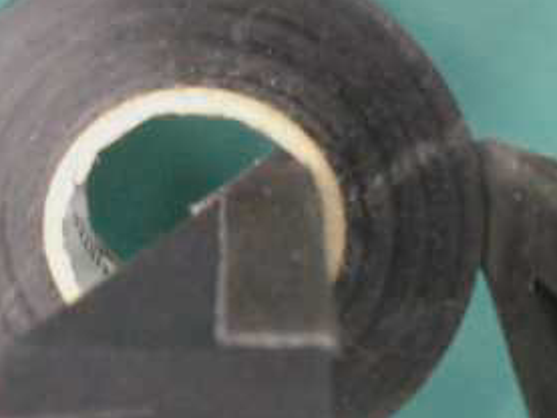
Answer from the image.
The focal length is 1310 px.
> Identify whichever of pixel (x=521, y=141) and pixel (x=21, y=306) lies farther from the camera.
Probably pixel (x=521, y=141).
> Next: depth of pixel (x=441, y=39) minus depth of pixel (x=117, y=103). Use cm.
Estimated 6.0 cm.
> Is pixel (x=463, y=214) in excess of 20 cm from the lens? Reply YES or NO.
NO.
> What's the camera depth reading for pixel (x=459, y=191)? Use cm.
15.9 cm or so.
> how far away is pixel (x=417, y=201) from the camera in this shot
Use cm.
15.9 cm.
> Estimate, in the real 3D scene, the distance from pixel (x=117, y=103) to pixel (x=441, y=39). Use cm.
Just about 7.6 cm.
